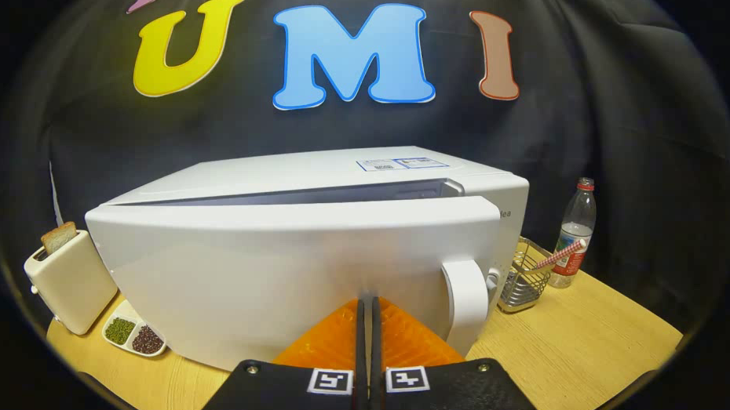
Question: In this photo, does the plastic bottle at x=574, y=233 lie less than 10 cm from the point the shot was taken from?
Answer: No.

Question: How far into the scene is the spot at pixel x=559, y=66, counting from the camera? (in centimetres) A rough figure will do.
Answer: 46

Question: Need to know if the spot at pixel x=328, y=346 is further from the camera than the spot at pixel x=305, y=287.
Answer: No.

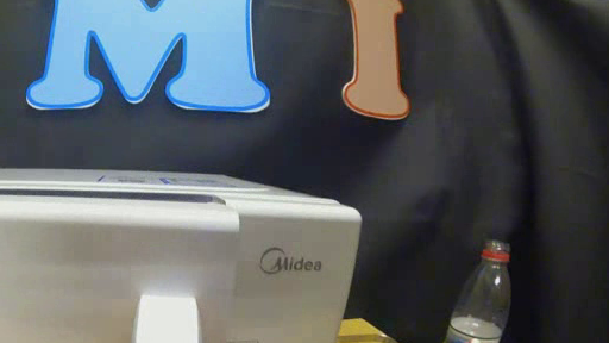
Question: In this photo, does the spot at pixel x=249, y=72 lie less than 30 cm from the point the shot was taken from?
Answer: No.

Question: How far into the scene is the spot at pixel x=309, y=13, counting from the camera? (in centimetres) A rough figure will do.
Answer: 59

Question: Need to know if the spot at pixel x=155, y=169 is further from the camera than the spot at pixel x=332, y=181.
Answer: No.

